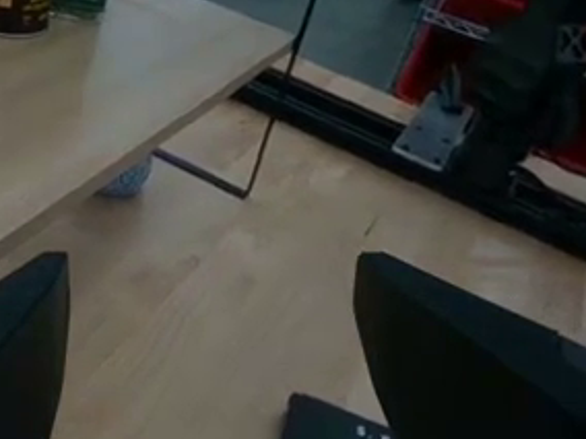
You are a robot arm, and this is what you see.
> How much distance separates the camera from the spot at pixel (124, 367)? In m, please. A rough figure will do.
0.39 meters
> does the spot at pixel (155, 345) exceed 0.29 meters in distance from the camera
Yes
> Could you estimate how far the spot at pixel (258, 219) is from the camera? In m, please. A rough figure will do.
0.56 meters
